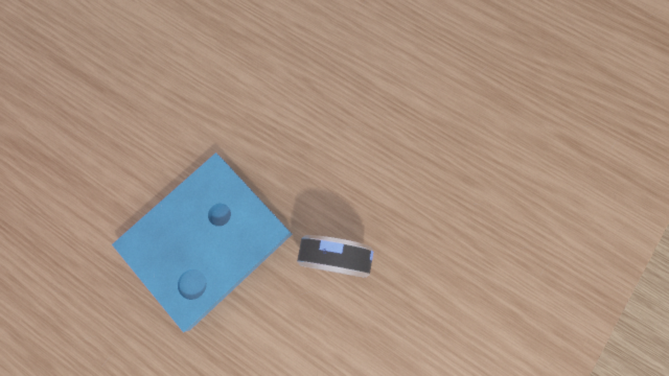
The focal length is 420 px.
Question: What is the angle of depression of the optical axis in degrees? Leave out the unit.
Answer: 78

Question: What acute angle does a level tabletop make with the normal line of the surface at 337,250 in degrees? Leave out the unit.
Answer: 87

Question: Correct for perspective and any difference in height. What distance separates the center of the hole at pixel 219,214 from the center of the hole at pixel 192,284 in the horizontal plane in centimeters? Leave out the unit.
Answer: 8.9

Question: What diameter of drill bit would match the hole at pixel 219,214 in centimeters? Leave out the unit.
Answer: 2.9

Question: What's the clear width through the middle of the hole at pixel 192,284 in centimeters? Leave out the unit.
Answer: 3.6

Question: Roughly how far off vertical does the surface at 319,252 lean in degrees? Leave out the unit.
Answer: 68

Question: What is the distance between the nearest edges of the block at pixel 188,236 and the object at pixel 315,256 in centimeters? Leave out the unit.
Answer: 2.2

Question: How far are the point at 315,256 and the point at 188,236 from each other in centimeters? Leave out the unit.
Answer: 17.3

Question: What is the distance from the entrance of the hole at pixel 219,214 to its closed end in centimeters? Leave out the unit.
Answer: 1.6

